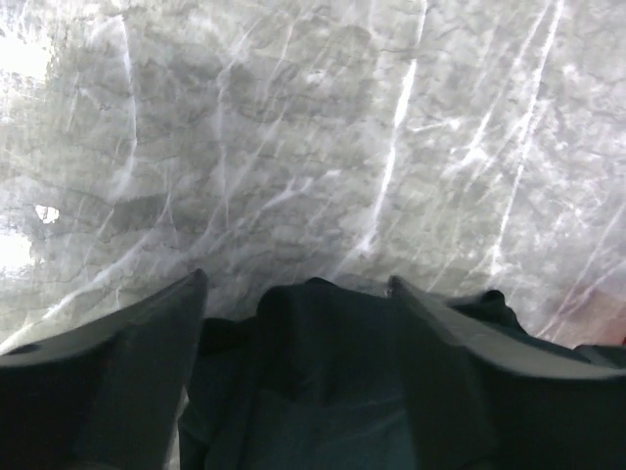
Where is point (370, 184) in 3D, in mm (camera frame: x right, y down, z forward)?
(31, -28, 200)

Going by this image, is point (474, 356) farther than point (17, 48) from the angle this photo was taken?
No

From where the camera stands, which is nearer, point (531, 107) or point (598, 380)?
point (598, 380)

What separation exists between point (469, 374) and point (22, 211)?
0.499ft

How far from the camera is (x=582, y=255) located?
32.1 centimetres

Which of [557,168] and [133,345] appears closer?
[133,345]

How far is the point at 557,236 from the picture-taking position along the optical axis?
29.4cm

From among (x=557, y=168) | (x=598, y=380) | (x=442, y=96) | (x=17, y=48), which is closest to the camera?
(x=598, y=380)

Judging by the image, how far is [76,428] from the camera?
0.069 meters

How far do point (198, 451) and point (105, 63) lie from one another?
0.180 meters

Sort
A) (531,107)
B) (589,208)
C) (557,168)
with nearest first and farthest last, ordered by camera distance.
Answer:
(531,107) < (557,168) < (589,208)

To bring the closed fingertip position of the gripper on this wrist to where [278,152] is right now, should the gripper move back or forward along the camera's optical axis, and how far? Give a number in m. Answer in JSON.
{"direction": "forward", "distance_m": 0.022}

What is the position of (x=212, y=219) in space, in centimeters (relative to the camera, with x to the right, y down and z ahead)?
(-4.3, -0.8, 16.8)

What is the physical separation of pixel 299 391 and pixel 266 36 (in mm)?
165

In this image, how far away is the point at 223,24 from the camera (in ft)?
0.477

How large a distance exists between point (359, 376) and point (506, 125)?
172 mm

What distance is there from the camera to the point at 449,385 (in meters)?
0.084

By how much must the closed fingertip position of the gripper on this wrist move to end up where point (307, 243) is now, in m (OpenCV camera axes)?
(0.004, -0.015, 0.045)

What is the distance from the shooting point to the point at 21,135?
12.9 cm

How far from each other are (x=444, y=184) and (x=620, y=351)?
0.595ft

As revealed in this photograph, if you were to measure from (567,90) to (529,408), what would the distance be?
263 millimetres

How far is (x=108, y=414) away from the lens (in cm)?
7.9

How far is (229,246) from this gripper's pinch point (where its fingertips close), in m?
0.044

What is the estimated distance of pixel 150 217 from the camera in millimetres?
156

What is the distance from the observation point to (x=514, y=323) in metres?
0.285

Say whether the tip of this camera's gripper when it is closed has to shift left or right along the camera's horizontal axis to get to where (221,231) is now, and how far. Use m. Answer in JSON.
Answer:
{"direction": "left", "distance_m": 0.034}

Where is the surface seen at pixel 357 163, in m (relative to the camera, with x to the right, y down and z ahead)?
(0.023, -0.037, 0.192)
